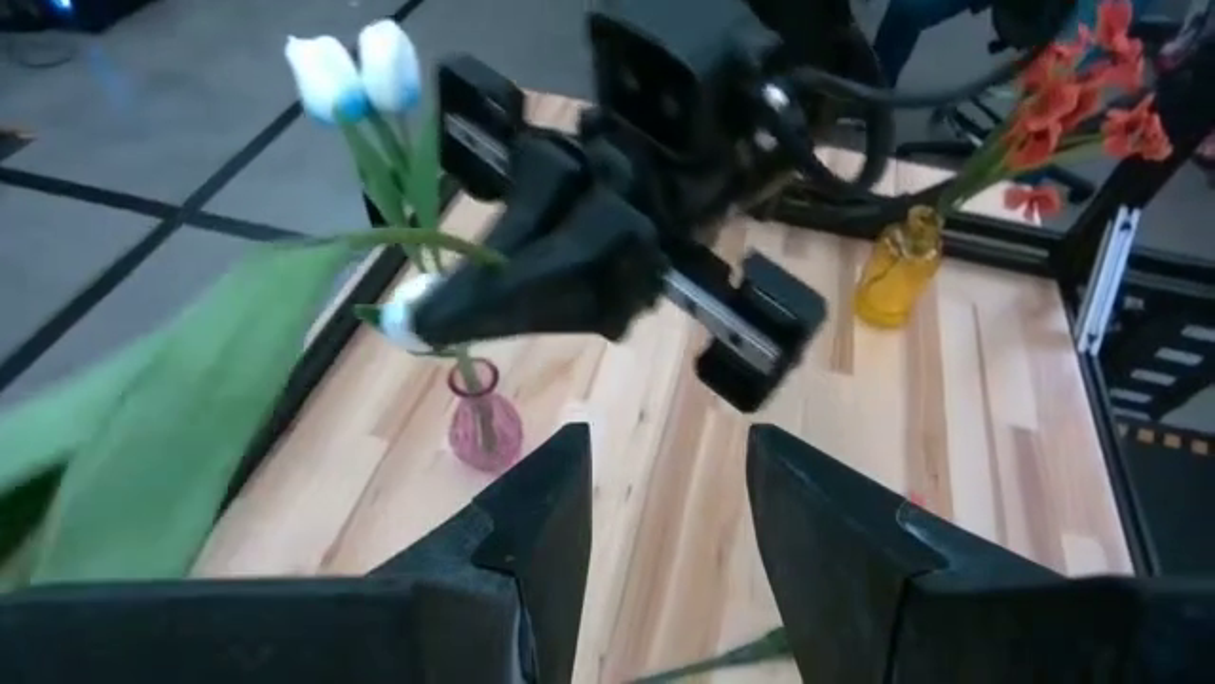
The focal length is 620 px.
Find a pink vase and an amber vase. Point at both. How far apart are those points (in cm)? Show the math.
Pink vase: pixel (486, 424), depth ≈ 48.0 cm
Amber vase: pixel (904, 257), depth ≈ 59.1 cm
Difference across the image ≈ 40.7 cm
Depth difference = 59.1 − 48.0 = 11.1 cm
Distance = √(difference across the image² + depth difference²) = √(40.7² + 11.1²) = 42.2 cm
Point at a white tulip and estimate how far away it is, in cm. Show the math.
Position in the image: (327, 82)
Opposite edges: (313, 39), (341, 122)
Span in the image = √((341 − 313)² + (122 − 39)²) = 88 px
Physical span ≈ 4.3 cm
Distance from the camera = focal length × physical span ÷ span in the image = 620 × 4.3 ÷ 88 = 30.3 cm
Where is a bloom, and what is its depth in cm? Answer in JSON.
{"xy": [1035, 200], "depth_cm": 43.5}
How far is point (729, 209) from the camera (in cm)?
25.0
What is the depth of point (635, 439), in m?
0.55
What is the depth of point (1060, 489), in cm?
54.0
